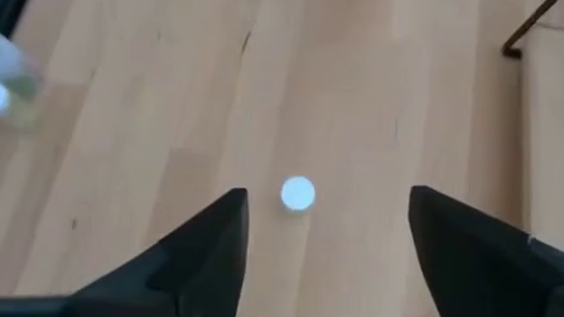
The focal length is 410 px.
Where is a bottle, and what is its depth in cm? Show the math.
Pixel: (297, 195)
Opposite edges: (280, 194), (316, 194)
Apparent span = 316 - 280 = 36 px
Real span: about 2.8 cm
Depth = focal length * real span / apparent span = 410 * 2.8 / 36 = 31.9 cm
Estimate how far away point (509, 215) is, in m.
0.38
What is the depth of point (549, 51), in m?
0.39
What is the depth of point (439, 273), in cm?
8.9
